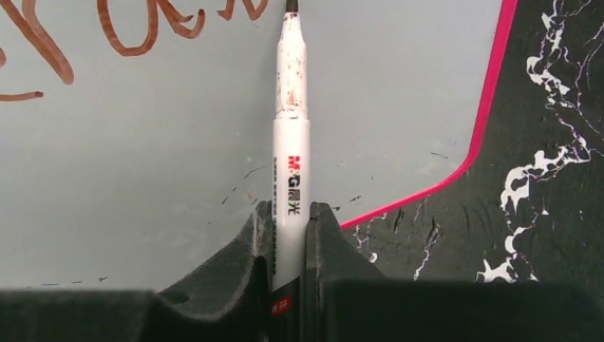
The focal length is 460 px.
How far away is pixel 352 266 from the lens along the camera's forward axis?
90 mm

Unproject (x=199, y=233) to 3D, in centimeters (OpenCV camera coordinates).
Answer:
(-4.5, 2.7, 20.3)

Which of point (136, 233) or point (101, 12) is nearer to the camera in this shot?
point (101, 12)

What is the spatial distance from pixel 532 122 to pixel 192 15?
0.219 metres

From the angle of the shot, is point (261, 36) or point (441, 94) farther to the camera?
point (441, 94)

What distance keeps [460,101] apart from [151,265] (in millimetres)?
153

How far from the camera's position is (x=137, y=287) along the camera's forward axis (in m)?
0.217

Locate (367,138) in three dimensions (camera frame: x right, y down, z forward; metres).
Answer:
(0.028, -0.013, 0.191)

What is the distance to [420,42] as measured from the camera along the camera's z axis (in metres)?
0.160

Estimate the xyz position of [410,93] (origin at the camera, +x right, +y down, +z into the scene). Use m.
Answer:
(0.043, -0.031, 0.178)

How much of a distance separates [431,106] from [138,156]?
0.379ft

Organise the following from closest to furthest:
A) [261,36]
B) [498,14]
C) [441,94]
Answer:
[261,36] < [498,14] < [441,94]

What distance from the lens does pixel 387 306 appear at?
0.107 ft

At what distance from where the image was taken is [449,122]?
20.0 centimetres

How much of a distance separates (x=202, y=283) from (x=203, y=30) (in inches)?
3.08

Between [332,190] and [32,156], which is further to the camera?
[332,190]

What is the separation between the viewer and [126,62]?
0.427 feet

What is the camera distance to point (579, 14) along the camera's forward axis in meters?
0.271

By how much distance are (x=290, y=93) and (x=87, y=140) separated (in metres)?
0.069

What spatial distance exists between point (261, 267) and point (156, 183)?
0.299 ft

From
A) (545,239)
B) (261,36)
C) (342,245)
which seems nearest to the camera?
(342,245)

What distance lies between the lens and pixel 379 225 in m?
0.261

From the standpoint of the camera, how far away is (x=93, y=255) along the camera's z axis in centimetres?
19.1
